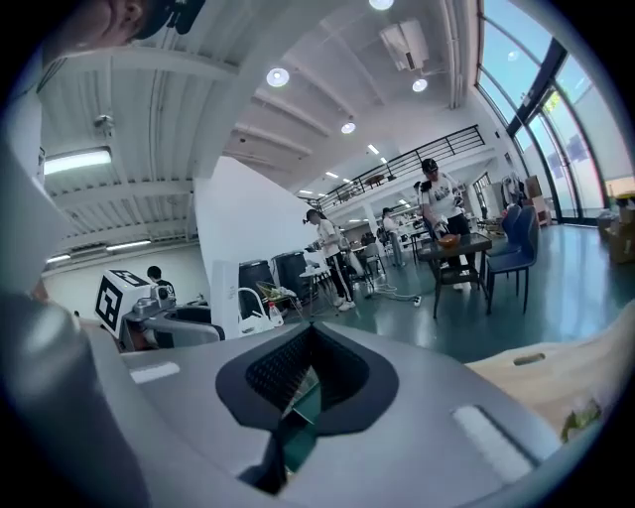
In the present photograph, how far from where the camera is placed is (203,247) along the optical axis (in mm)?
1724

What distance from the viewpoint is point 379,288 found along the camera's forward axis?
2575 mm

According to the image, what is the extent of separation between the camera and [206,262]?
5.680ft

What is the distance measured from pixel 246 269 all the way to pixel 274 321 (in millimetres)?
1620

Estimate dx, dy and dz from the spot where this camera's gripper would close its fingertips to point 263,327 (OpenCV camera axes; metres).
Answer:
(-0.333, 0.445, 0.786)

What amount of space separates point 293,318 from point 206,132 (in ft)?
8.96

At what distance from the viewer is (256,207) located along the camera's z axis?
9.676 feet

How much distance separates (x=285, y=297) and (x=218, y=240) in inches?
50.95

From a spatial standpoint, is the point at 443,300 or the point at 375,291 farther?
the point at 375,291

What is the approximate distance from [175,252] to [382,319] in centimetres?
532.9

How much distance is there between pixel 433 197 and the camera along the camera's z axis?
1434 mm

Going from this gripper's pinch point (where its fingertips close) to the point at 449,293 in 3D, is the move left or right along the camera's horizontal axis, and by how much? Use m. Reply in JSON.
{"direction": "right", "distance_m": 1.664}

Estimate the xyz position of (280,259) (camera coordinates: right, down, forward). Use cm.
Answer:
(-66.9, 15.2, 280.1)

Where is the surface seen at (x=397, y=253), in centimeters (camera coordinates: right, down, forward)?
(205.8, 5.3, 353.5)

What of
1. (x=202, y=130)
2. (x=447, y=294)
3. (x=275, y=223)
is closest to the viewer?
(x=202, y=130)

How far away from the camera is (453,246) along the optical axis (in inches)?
40.18

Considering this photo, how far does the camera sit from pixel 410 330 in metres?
1.18

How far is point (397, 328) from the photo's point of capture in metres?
1.28

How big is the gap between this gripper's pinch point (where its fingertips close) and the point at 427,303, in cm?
198.6

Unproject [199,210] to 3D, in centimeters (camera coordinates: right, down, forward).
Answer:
(-154.3, -54.1, 168.9)

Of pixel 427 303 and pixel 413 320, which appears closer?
pixel 413 320

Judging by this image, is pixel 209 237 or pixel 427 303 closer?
pixel 427 303

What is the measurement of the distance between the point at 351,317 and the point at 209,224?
2.28m

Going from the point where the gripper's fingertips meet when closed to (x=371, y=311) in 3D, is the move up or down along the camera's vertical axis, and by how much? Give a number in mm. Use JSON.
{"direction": "down", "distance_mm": 727}

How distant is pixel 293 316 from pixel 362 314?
114.7 centimetres

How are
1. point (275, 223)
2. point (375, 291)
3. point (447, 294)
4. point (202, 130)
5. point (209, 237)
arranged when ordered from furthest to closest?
point (275, 223), point (375, 291), point (209, 237), point (447, 294), point (202, 130)

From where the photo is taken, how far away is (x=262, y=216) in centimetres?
301.9
